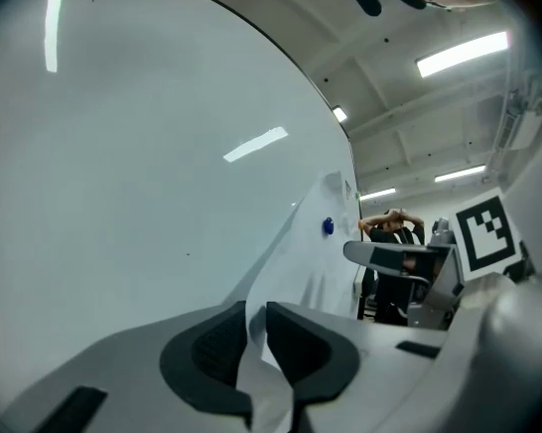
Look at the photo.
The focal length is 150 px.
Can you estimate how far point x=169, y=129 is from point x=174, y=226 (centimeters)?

approx 7.2 centimeters

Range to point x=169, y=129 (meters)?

I'd say 0.087 meters.

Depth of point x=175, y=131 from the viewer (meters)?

I'd estimate 0.091 meters.

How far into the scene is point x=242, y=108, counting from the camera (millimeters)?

It's roughly 147 millimeters from the lens.

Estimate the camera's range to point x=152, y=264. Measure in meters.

The camera is 0.070 meters from point x=152, y=264.

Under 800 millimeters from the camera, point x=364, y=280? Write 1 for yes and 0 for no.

1

